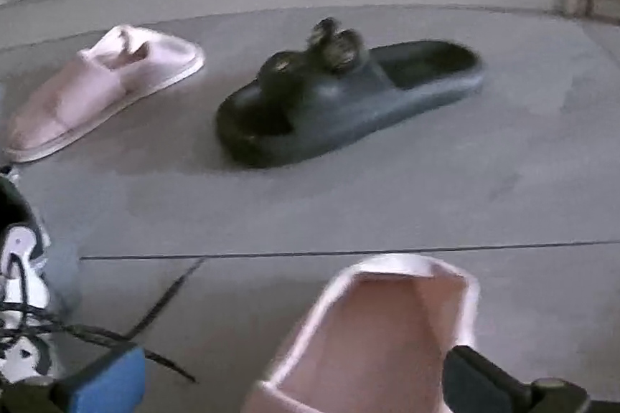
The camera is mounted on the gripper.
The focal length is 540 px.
Query: Suppose the frame were flipped horizontally; would the black slide sandal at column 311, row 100 then be rightward of the pink slipper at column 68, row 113?
Result: no
Query: To carry something from the black slide sandal over to the pink slipper, which direction in the camera image does the arm travel, left or right?
Result: left
